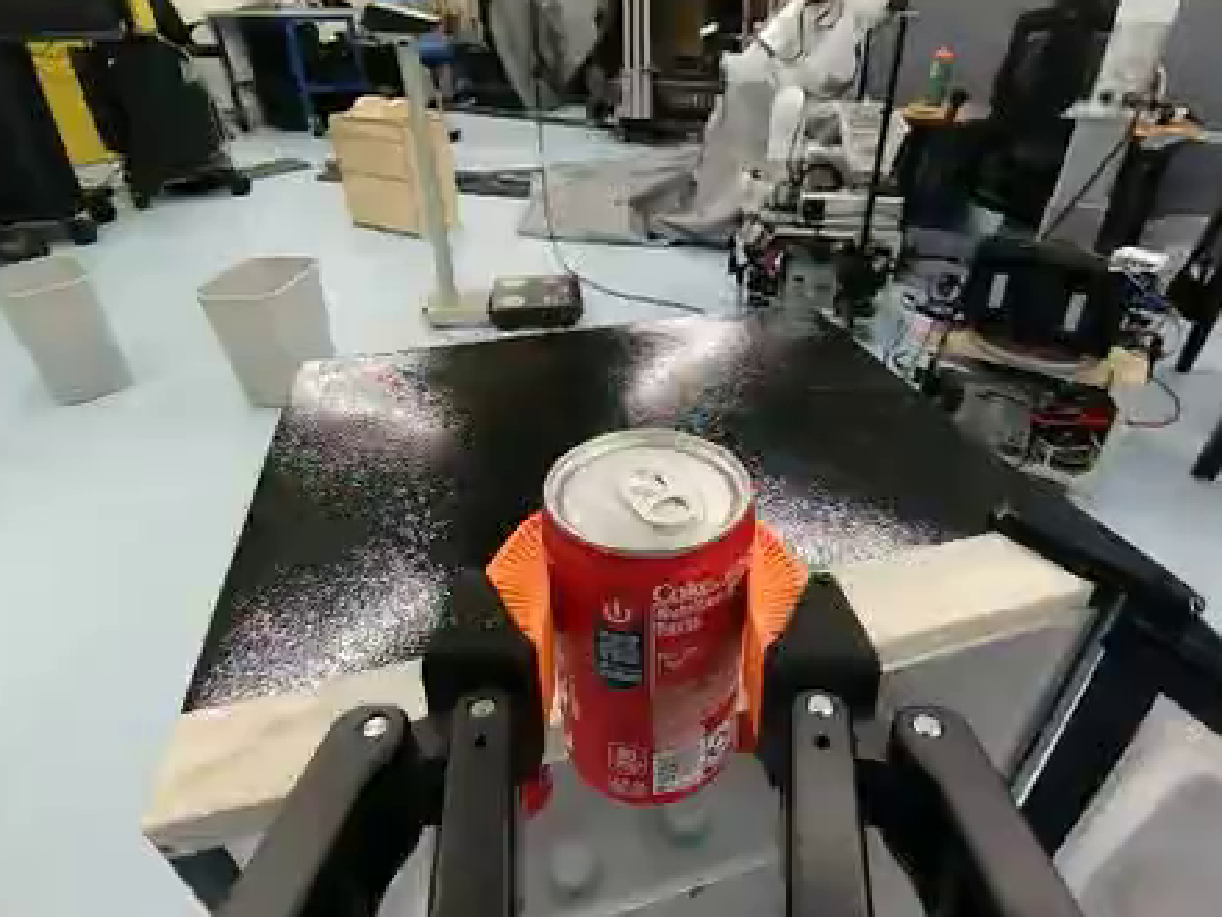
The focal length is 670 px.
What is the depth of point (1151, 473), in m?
1.790
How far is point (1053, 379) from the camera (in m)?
1.605
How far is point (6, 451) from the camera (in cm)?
181.5
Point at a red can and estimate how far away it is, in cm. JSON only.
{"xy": [645, 507], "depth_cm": 17.3}
